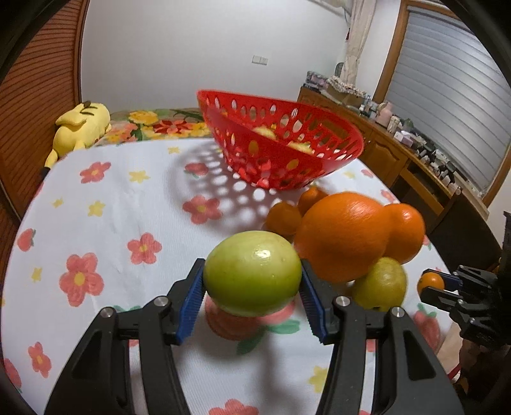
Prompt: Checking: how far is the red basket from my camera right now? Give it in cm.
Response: 19.7

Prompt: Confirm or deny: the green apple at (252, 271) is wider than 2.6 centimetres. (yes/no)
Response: Yes.

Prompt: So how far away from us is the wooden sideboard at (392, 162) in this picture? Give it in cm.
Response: 112.4

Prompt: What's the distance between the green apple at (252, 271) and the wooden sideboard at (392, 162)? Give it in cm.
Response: 148.8

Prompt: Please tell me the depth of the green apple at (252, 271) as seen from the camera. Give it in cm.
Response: 9.1

